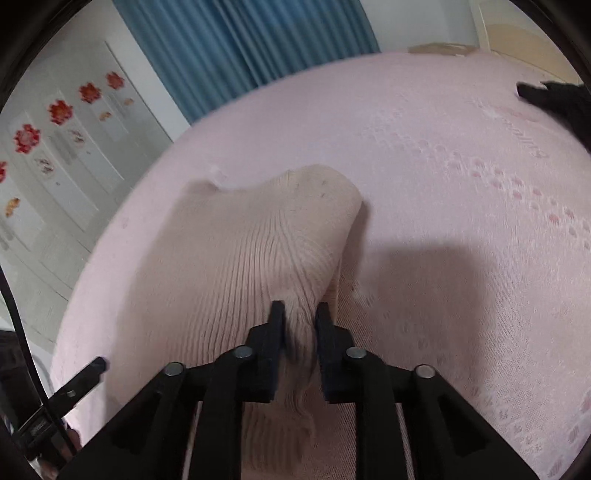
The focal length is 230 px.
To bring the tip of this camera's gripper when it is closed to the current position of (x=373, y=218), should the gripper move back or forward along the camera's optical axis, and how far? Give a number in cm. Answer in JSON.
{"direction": "forward", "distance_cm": 7.5}

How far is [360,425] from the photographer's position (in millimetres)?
49

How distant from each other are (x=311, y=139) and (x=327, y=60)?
1806mm

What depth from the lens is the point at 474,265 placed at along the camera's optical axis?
138mm

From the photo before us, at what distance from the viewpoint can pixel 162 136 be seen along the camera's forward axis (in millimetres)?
1961

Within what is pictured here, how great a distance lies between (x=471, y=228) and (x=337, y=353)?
0.17 meters

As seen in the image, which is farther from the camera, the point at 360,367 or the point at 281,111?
the point at 281,111

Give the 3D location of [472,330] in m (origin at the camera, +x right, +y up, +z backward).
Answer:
(0.115, -0.053, -0.113)

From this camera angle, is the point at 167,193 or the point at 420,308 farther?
the point at 167,193

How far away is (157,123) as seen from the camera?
188.4 cm

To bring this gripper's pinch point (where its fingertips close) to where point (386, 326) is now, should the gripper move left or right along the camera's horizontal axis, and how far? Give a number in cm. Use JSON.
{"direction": "right", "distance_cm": 5.8}

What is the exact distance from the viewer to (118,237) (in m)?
0.52

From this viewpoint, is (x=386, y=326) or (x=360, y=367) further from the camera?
(x=386, y=326)

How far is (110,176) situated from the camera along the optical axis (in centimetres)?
133.6

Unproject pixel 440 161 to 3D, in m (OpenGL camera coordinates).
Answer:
(0.165, 0.106, -0.217)

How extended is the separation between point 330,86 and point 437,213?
25.50 inches

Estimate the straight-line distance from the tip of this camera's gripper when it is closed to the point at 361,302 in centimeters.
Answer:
5.4

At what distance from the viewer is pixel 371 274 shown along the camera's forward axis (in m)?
0.17

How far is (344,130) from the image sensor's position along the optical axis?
337 mm

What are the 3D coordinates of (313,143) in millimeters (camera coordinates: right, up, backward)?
(21, 176, -344)

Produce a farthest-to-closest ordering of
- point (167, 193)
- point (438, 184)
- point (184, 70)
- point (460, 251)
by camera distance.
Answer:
1. point (184, 70)
2. point (167, 193)
3. point (438, 184)
4. point (460, 251)

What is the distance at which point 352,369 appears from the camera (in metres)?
0.07

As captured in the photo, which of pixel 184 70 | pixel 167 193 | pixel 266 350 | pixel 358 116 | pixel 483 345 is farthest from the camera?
pixel 184 70

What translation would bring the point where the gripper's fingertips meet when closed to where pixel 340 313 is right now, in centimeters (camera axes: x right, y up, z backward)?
(2.9, -0.9, -3.3)

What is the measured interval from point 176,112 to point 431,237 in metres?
2.64

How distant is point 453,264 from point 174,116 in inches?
106.43
